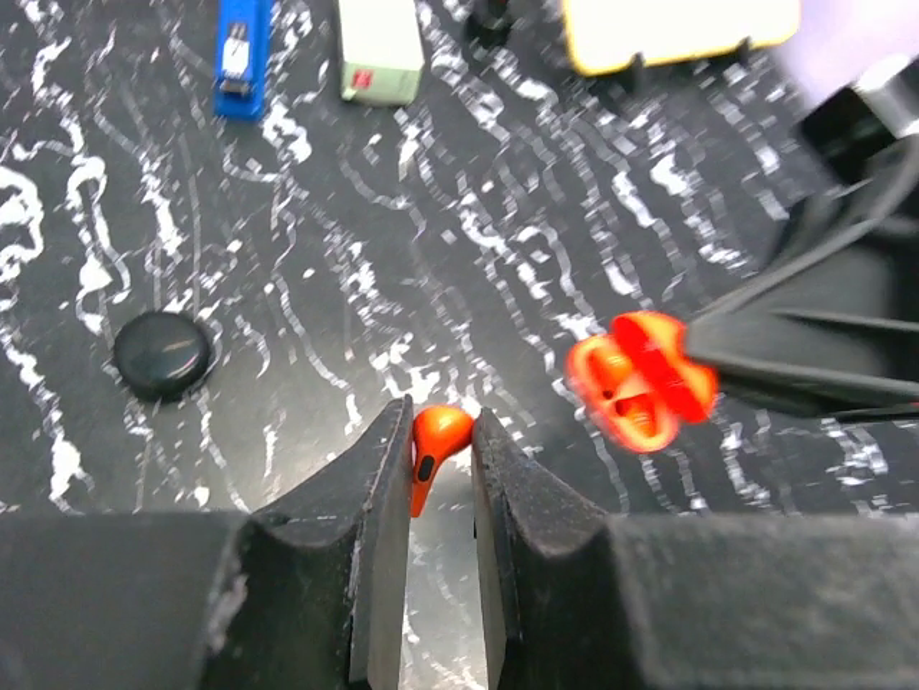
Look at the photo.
Which is the more distant of the black round disc and the small orange-red earbud?
black round disc
How wide does the black round disc measure (mm)?
46
